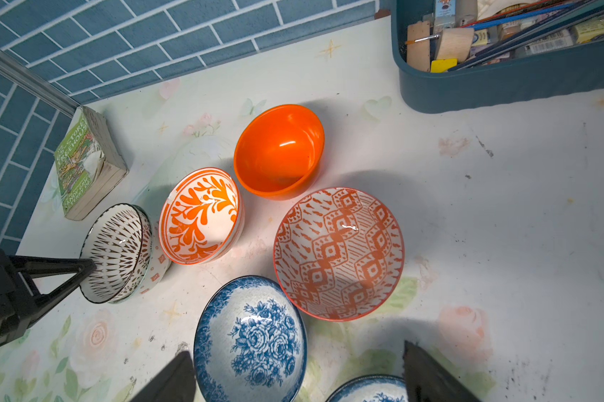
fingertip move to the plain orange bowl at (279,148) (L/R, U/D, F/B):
Left by 2.0 centimetres, up by 2.5 centimetres and forward by 26.5 centimetres
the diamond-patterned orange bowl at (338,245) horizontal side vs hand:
Right
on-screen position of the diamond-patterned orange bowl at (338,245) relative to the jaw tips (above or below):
Above
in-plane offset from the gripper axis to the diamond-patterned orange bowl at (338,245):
Right by 4.9 centimetres and down by 5.4 centimetres
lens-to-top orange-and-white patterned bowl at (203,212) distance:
32.7 centimetres
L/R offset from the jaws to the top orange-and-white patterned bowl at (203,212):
Left by 12.4 centimetres
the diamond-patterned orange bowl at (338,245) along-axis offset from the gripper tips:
16.5 centimetres
